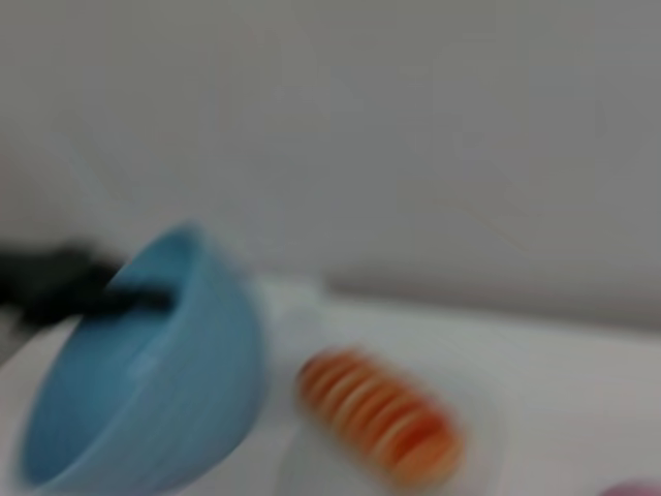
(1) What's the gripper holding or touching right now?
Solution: a light blue bowl
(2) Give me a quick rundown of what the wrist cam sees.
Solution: The view is blurry, showing a white surface in front of a plain grey wall. There's a tilted light blue bowl on the left with a dark gripper part at its rim, and an orange-brown striped item right of it, seemingly on a pale plate. A bit of something pink peeks in at the bottom right corner.
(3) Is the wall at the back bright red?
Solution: No, the wall is a plain grey.
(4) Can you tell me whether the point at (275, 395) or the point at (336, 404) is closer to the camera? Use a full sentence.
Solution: Between the point at (275, 395) and the point at (336, 404), the one that comes first in depth is the point at (336, 404).
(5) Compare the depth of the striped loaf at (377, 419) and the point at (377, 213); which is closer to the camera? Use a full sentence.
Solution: Measured from the camera, the closer of the striped loaf at (377, 419) and the point at (377, 213) is the striped loaf at (377, 419).
